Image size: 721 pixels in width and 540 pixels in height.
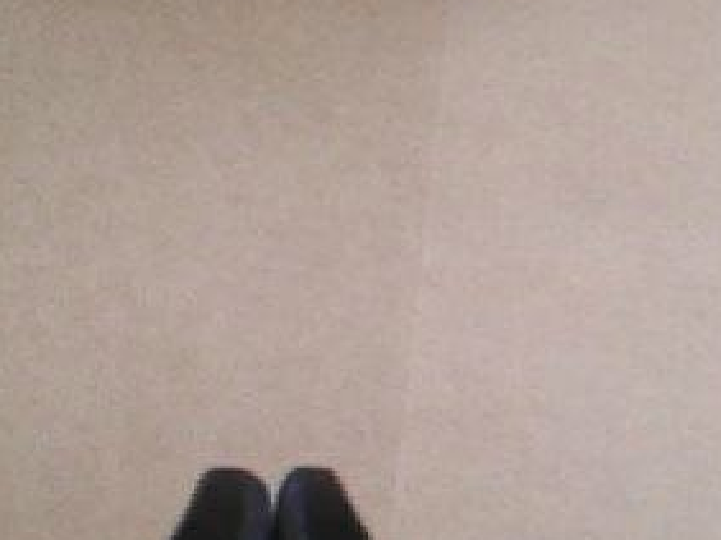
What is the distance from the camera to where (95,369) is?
267 mm

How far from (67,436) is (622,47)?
0.149 m

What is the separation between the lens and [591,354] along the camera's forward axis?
27.3 centimetres

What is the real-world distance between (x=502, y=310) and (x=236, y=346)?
5.7cm

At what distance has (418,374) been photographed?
0.271 m

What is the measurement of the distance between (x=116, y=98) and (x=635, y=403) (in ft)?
0.427

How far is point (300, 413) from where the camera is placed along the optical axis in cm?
26.8

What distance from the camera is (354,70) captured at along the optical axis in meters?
0.283

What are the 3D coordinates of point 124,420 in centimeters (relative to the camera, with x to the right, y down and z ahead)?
(-5.0, 3.2, 26.5)

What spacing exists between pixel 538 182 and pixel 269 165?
5.9 centimetres

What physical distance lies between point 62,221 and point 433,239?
8.1 centimetres

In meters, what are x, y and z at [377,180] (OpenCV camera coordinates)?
(0.004, -0.020, 0.279)

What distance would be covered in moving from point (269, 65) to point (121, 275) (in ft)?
0.190

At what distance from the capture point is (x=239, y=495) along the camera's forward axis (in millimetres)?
111

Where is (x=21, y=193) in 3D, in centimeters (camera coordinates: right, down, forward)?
(-7.5, -1.7, 27.3)

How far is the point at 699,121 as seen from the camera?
28.5cm

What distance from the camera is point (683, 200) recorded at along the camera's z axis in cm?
28.1

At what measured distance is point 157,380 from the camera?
26.7 cm
